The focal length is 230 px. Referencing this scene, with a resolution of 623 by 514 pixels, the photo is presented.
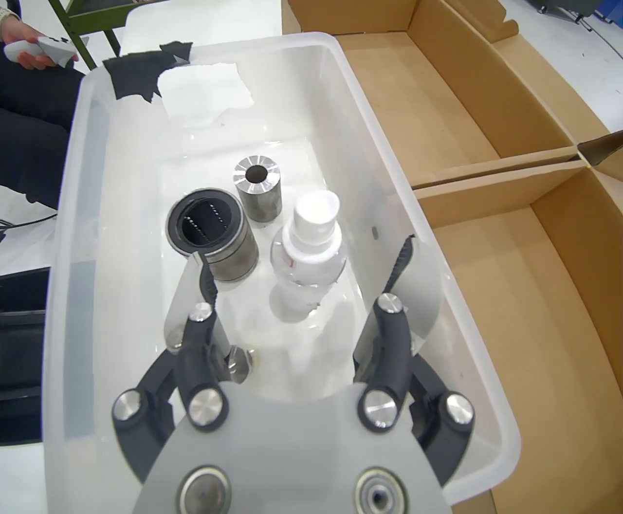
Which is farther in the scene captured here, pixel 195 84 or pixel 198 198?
pixel 195 84

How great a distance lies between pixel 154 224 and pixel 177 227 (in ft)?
0.29

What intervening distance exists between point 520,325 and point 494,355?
0.04m

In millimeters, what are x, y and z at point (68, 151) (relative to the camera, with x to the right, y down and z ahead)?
(-144, -59, 131)

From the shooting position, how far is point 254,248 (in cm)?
19.3

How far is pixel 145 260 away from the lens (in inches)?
7.75

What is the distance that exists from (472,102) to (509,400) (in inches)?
12.93

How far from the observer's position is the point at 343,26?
0.32m

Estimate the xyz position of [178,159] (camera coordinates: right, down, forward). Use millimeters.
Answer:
(-136, -95, 245)

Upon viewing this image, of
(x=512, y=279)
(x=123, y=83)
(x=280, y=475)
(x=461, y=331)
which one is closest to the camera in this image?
(x=280, y=475)

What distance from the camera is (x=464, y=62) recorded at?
0.27 metres

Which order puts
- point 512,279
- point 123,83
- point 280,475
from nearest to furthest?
point 280,475
point 123,83
point 512,279

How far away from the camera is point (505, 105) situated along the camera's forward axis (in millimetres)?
242

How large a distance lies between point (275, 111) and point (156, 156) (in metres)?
0.13

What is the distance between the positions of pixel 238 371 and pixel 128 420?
3.36 inches

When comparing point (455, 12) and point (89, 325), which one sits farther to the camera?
point (455, 12)

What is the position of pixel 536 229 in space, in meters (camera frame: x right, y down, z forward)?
(0.246, -0.021, 0.231)

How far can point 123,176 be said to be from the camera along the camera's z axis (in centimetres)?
19.2

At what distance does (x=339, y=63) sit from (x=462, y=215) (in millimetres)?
172

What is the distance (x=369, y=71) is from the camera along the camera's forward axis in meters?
0.30

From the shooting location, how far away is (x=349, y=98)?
0.16m

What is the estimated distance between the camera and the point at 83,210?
5.14 inches
